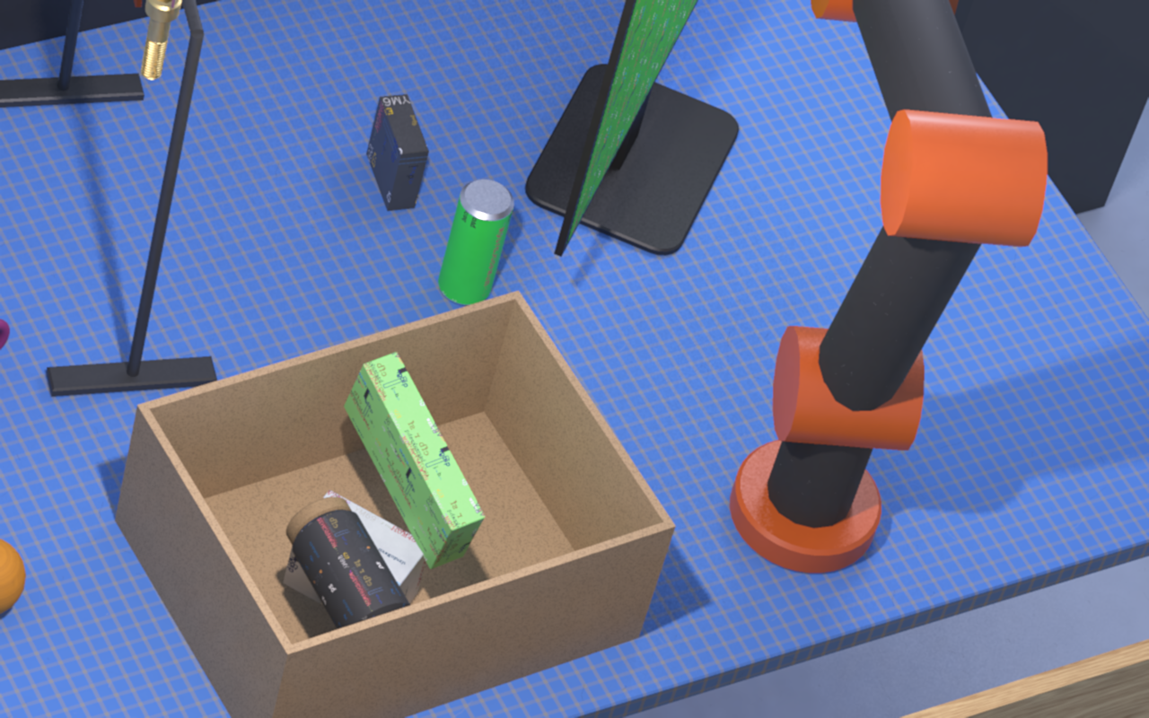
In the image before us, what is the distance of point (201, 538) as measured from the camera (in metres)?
4.375

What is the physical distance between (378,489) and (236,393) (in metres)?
0.218

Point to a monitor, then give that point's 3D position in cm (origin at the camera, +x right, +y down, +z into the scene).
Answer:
(634,142), at (6.1, -22.0, 497.5)

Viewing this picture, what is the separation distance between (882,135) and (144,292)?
89.7 centimetres

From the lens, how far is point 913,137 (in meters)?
4.161

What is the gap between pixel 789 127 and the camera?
5.048 m

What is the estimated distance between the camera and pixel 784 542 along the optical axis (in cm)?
464.2

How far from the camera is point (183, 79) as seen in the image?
14.256 ft

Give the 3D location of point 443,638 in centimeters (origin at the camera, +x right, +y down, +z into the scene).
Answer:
(-11.7, 25.1, 439.2)

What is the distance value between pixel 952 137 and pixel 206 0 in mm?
1098

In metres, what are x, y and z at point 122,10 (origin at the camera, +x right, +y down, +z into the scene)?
(-0.457, -0.352, 4.949)

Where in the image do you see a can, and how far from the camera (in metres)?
(476, 241), 4.730 metres

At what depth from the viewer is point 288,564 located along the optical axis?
177.67 inches

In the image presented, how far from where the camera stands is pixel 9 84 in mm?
4863

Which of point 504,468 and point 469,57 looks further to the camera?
point 469,57

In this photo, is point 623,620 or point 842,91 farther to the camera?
point 842,91

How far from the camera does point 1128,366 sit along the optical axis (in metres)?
4.922

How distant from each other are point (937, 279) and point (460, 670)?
1.880 ft

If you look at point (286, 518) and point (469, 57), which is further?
point (469, 57)
